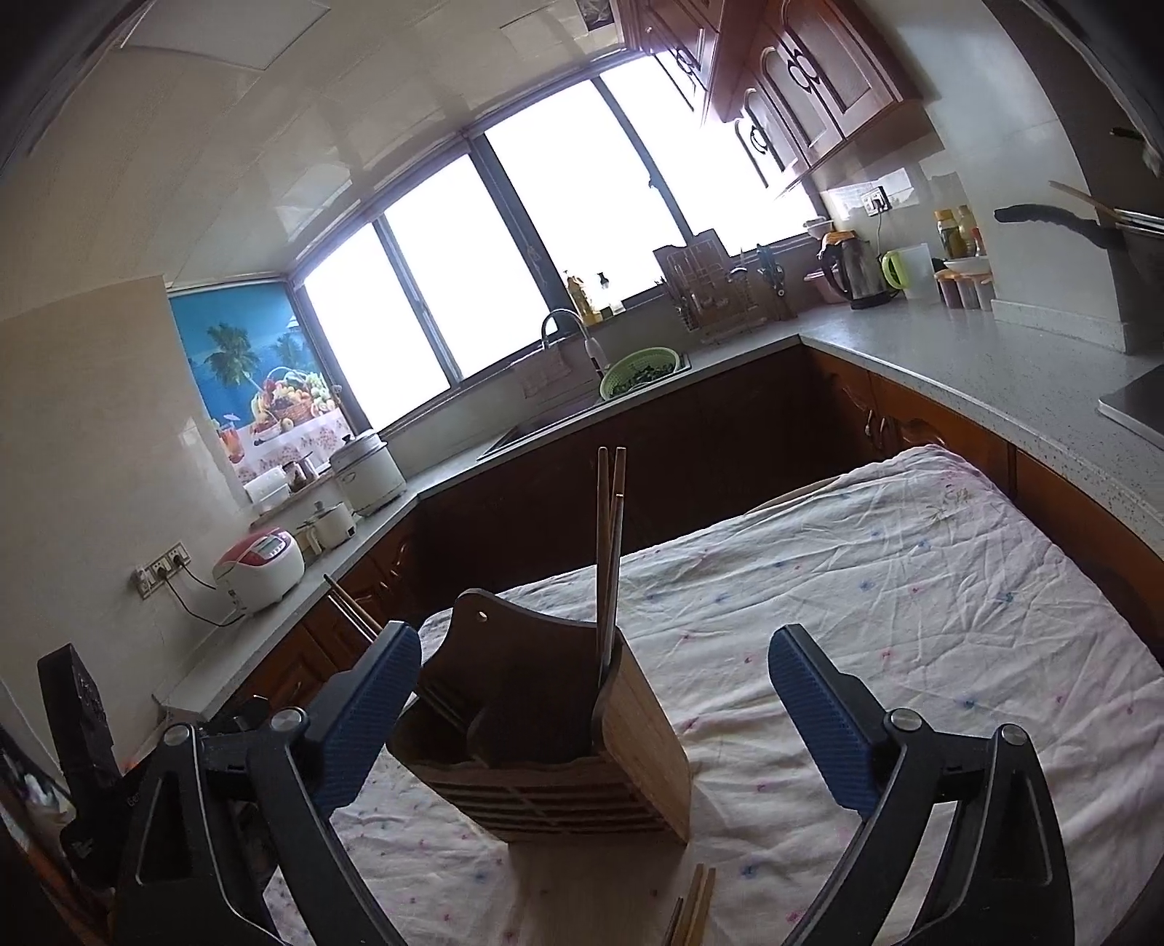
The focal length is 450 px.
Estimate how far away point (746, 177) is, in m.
1.493
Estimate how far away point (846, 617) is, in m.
0.315
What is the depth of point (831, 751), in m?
0.072
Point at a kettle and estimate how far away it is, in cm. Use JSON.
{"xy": [850, 267], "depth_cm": 105.9}
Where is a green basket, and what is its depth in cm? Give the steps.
Position in the image: (664, 359)
Opposite edges: (600, 385), (677, 353)
Size in the image = sqrt((677 - 600)**2 + (385 - 353)**2) = 83 px
Real size ~ 30.6 cm
Distance from the camera = focal length * real size / size in the image = 450 * 30.6 / 83 = 165.9 cm
